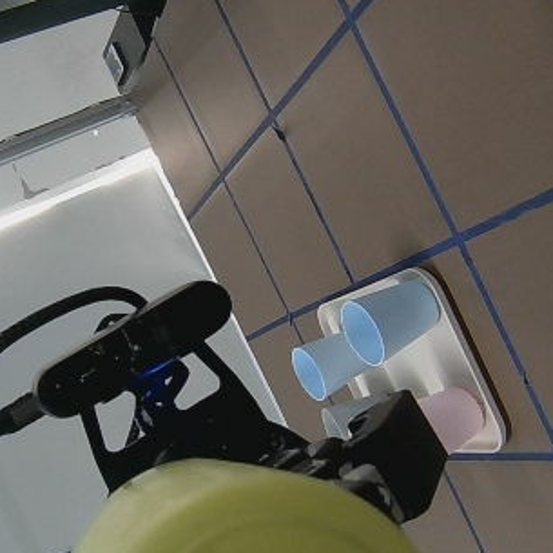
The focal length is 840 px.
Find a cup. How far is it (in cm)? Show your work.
Pixel: (381, 321)
Opposite edges: (348, 341), (434, 294)
Size in the image = √((434 - 348)² + (341 - 294)²) = 98 px
Real size ≈ 10.4 cm
Depth = focal length · real size / size in the image = 840 · 10.4 / 98 = 89.1 cm
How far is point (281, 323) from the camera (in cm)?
134.2
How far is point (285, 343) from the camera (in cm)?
136.8
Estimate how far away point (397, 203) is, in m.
0.894
